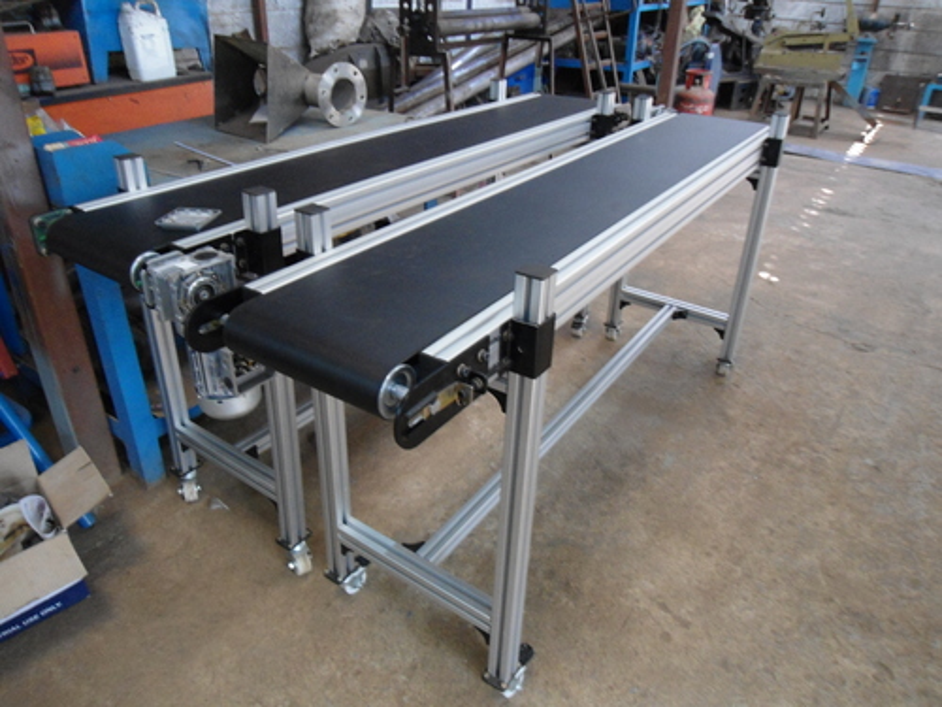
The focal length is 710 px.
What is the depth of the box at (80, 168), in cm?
168.7
